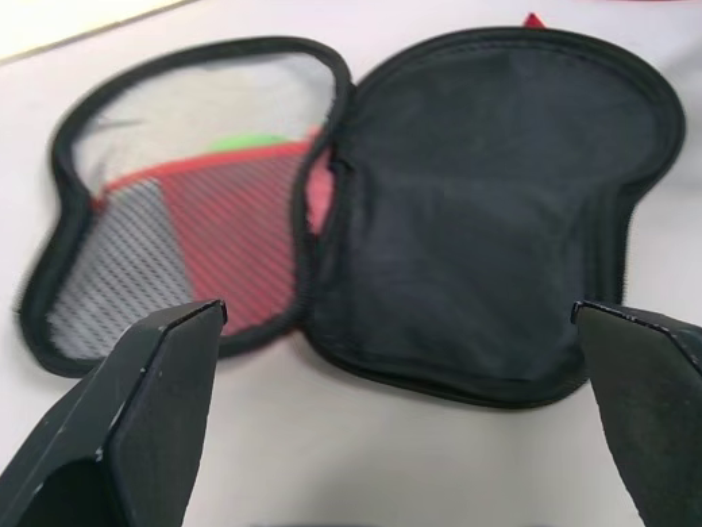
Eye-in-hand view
Operator: I need to know: is the surface at (493,300) over 0.5 metres from the camera?
Robot: no
Operator: At what distance from the camera does the surface at (309,180) appear?
Robot: about 0.239 metres
Operator: Give me the range from the camera to the surface at (544,262).
Robot: about 0.198 metres
Operator: Estimate the distance that separates the surface at (309,180) and the surface at (49,7).
Robot: about 0.418 metres
Operator: Which one is closer to the lens, the surface at (49,7) or the surface at (353,320), in this image?
Robot: the surface at (353,320)
Operator: Depth-wise, the surface at (470,377) or the surface at (435,197): which comes first?
Robot: the surface at (470,377)
Operator: Any idea how far the surface at (435,197) is from the surface at (544,262)?
Robot: about 0.055 metres
Operator: Estimate how far the surface at (470,377) lies from the surface at (353,320) in the physical scene.
Robot: about 0.047 metres
